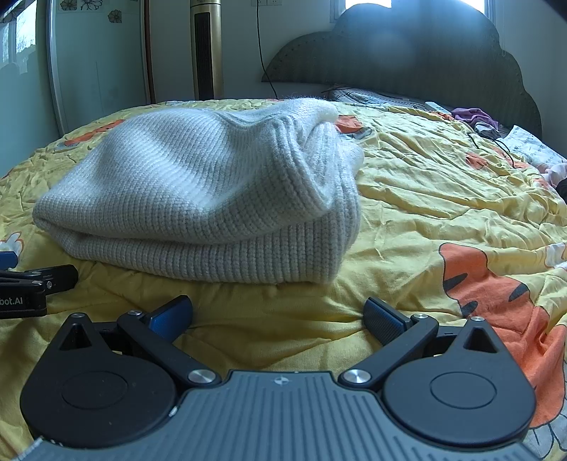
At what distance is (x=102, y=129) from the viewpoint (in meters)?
0.533

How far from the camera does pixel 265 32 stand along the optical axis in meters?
1.157

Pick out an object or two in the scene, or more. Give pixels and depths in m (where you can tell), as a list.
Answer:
- cable (497, 141)
- purple cloth (471, 115): 0.868 m

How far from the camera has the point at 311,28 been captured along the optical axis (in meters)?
1.135

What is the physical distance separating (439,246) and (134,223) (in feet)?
0.703

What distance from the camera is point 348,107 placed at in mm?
661

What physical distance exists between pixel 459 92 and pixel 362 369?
187.4cm

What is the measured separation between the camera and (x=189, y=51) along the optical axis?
1.262m

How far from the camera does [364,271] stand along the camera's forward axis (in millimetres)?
163

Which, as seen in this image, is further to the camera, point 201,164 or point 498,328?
point 201,164

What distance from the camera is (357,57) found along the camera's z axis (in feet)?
3.950

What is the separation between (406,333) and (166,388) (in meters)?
0.074

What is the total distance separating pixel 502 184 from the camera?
1.000 feet

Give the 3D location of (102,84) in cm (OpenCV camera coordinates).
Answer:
(-91.2, -78.1, 95.4)

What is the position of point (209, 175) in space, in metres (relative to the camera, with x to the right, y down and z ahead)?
(-0.050, -0.044, 0.180)

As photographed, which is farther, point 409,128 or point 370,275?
point 409,128

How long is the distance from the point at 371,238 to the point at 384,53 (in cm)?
153.2

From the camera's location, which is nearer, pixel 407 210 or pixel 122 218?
pixel 122 218
